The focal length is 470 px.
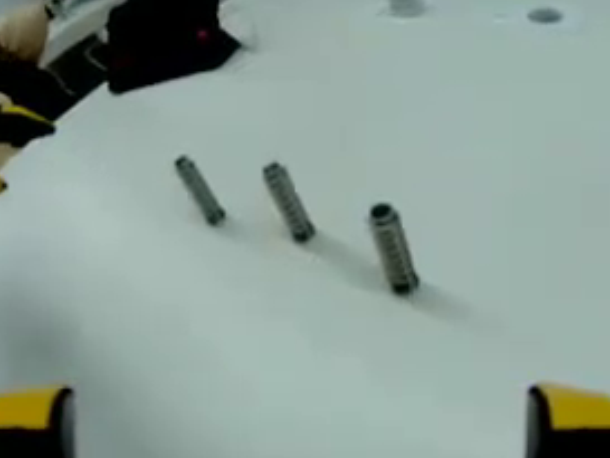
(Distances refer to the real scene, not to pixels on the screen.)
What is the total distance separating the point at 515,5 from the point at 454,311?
0.396 meters

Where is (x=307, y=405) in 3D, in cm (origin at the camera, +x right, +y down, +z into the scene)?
(0.1, 8.8, 22.1)

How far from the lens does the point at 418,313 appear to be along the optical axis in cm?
23.7

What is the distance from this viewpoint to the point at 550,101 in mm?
314

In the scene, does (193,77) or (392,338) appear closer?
(392,338)

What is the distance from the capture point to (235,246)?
326 mm

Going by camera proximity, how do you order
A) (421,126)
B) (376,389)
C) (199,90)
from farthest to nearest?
(199,90)
(421,126)
(376,389)

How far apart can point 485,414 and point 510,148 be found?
7.32 inches

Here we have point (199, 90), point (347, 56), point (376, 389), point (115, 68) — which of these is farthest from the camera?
point (115, 68)

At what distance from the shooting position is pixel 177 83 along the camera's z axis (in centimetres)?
61.4

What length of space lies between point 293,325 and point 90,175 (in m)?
0.360

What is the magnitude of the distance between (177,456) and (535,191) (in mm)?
254

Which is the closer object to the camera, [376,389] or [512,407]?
[512,407]

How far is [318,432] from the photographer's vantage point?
0.685 ft

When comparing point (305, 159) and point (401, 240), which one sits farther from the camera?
point (305, 159)

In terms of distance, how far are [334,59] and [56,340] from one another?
15.54 inches

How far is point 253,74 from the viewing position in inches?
21.06

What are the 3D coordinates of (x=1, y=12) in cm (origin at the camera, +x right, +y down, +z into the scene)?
(-286.0, -193.3, 335.9)

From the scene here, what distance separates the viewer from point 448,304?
234 mm

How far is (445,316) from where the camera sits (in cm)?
23.0

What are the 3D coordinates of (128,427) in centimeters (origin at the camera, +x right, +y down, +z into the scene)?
(-10.1, 11.8, 24.2)

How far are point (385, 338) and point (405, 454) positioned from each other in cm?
6.4

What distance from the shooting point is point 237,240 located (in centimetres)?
32.9
